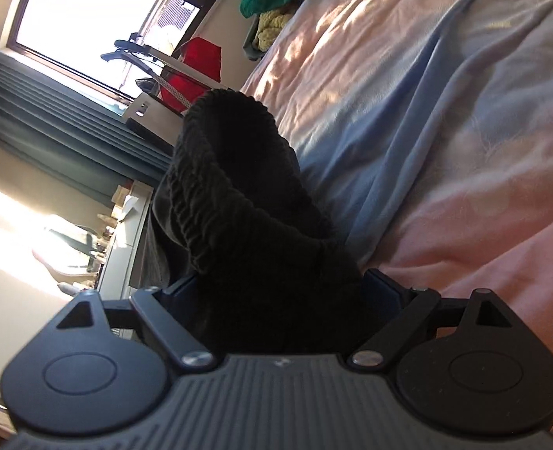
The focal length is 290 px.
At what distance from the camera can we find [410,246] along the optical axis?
167 mm

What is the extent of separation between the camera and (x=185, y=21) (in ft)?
4.774

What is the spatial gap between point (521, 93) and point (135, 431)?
228 mm

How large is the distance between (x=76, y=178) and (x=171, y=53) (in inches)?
46.35

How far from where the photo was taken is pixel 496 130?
0.132 meters

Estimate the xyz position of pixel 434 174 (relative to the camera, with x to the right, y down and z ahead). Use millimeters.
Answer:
(103, -32, 169)

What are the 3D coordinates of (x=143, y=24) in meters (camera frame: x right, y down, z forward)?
(-0.889, -1.283, 1.423)

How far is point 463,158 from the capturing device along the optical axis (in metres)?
0.150

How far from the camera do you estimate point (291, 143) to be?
359 millimetres

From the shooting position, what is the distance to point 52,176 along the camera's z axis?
5.834ft

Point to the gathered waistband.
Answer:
[239,198]

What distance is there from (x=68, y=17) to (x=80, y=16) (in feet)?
0.366

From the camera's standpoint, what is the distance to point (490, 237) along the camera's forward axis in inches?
4.83

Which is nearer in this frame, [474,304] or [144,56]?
[474,304]

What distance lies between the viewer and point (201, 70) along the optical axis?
4.028 ft

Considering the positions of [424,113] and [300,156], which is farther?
[300,156]

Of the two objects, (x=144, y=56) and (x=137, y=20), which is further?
(x=137, y=20)

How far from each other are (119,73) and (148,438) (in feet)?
7.314
